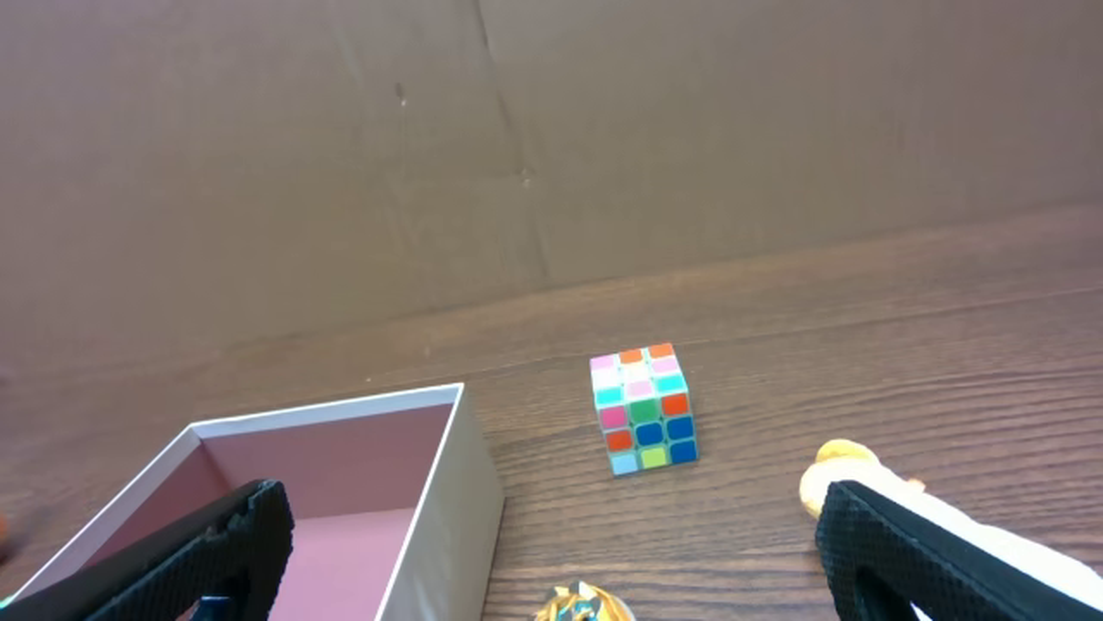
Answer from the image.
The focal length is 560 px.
Query: From this photo, how wide is the colour-tiled puzzle cube? Spell it out.
Result: Two inches.
Query: How much distance separates the camera from the colour-tiled puzzle cube? Spell it out.
Result: Thirteen inches.
